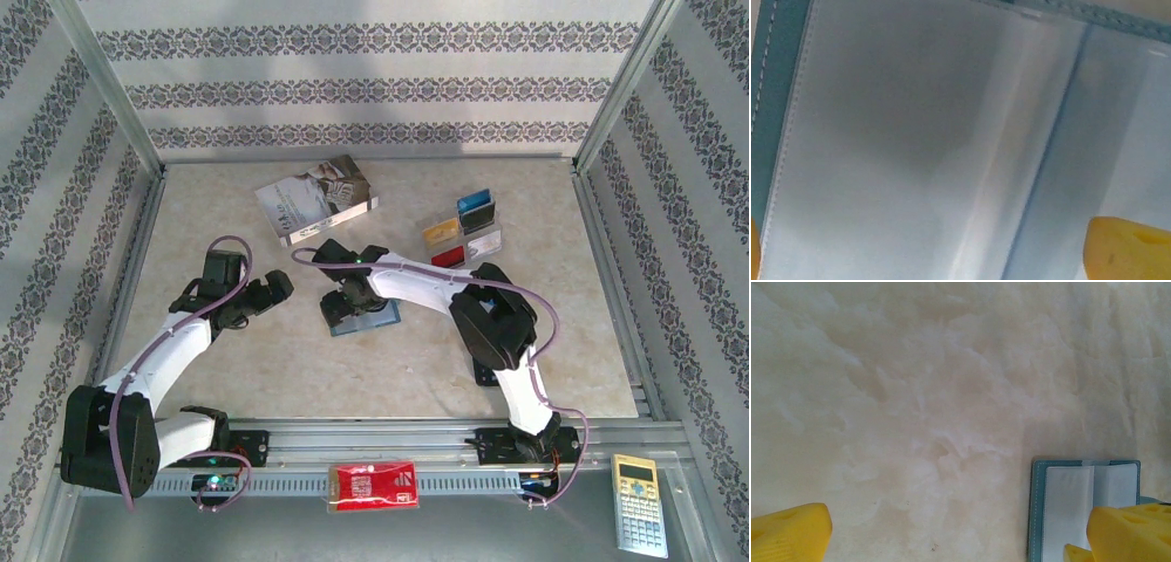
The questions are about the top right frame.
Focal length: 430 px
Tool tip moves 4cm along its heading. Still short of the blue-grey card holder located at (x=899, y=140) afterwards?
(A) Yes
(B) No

B

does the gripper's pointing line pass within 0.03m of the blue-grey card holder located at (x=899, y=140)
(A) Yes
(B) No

A

